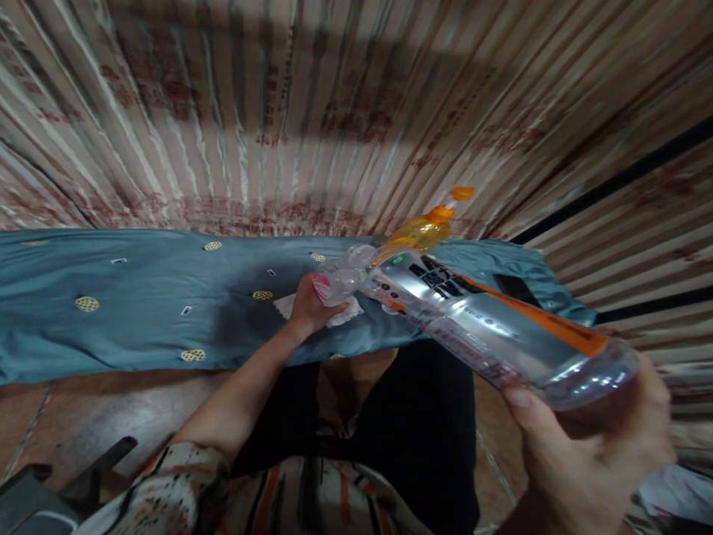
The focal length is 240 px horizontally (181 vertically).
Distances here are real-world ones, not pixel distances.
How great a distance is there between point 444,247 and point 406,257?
1.650ft

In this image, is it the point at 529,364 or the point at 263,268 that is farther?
the point at 263,268

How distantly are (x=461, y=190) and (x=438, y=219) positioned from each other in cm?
6.1

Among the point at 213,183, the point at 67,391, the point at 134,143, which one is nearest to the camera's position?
the point at 67,391

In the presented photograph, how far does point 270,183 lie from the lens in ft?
3.068

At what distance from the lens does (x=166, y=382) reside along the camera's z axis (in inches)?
23.73

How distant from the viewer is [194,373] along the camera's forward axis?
2.179 ft

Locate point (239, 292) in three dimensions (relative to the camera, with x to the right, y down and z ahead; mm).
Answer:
(-229, 67, 428)

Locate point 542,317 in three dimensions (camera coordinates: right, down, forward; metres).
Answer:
(0.126, 0.048, 0.200)

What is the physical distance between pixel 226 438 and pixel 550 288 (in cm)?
84.4

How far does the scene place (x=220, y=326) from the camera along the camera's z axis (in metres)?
0.372

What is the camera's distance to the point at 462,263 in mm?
695

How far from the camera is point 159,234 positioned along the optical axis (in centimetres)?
45.1

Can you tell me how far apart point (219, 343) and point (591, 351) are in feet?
1.364

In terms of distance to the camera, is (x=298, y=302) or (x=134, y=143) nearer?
(x=298, y=302)

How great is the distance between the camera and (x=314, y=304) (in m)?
0.368

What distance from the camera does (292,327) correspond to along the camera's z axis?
13.27 inches

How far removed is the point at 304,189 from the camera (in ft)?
3.318

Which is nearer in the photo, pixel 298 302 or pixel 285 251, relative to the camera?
pixel 298 302

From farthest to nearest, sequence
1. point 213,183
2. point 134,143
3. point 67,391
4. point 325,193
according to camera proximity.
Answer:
1. point 325,193
2. point 213,183
3. point 134,143
4. point 67,391

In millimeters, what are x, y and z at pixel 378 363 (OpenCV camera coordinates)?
(73, 469, 900)

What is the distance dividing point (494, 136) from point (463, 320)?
109.7 cm

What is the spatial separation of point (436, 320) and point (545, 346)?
0.065 m
